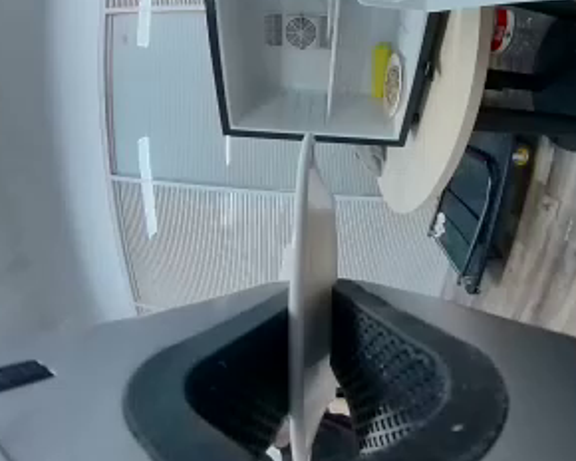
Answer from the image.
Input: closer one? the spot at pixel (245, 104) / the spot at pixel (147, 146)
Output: spot at pixel (245, 104)
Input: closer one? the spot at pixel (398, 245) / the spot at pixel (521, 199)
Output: spot at pixel (521, 199)
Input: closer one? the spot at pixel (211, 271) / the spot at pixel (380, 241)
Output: spot at pixel (380, 241)
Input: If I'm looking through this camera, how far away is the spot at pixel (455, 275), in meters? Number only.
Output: 1.93
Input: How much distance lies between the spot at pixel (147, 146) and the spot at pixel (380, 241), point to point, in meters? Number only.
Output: 1.62
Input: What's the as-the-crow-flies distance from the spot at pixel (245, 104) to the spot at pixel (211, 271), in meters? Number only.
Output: 1.71
